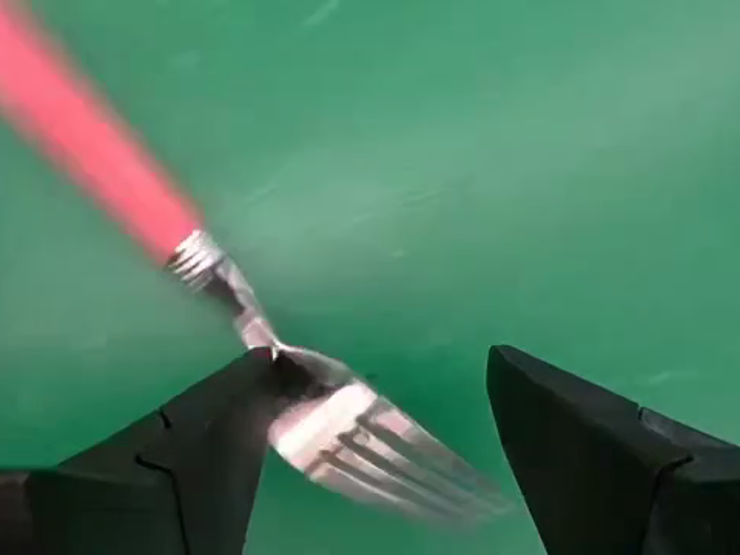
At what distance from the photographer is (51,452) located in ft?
0.39

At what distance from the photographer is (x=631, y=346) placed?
0.464 ft

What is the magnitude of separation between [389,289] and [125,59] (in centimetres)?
9.6

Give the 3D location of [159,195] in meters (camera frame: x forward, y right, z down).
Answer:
(0.124, -0.054, -0.021)

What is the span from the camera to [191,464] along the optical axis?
0.06 metres

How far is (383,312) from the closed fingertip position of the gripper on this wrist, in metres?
0.03

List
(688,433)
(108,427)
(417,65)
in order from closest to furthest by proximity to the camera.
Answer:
(688,433), (108,427), (417,65)

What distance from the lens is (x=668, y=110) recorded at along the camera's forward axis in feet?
0.50

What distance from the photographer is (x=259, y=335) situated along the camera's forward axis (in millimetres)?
125

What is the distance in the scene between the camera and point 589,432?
7.3 centimetres

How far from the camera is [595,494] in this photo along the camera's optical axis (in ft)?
0.24

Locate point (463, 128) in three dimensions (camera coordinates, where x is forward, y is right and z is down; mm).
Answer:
(142, 26, -42)

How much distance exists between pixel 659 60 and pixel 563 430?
0.415 ft

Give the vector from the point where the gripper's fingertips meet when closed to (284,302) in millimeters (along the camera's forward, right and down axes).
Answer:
(21, -25, -13)

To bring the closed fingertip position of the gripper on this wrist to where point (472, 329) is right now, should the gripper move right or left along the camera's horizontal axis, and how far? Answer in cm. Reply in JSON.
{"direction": "right", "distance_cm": 2.5}

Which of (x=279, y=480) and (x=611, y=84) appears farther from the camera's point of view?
(x=611, y=84)

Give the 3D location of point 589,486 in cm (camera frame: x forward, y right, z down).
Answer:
(7.3, 3.1, 3.0)

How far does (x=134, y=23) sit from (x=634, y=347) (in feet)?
0.54

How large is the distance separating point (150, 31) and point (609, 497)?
15.0 cm

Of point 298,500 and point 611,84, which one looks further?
point 611,84

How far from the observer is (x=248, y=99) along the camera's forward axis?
0.14m

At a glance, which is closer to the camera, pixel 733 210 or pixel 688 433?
pixel 688 433

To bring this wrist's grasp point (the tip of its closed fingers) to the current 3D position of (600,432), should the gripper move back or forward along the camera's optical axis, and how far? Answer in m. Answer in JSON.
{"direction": "back", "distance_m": 0.039}

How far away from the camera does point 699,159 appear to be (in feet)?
0.49

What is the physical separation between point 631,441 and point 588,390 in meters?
0.02

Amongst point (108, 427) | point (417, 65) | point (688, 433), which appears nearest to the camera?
point (688, 433)

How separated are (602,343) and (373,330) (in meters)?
0.06
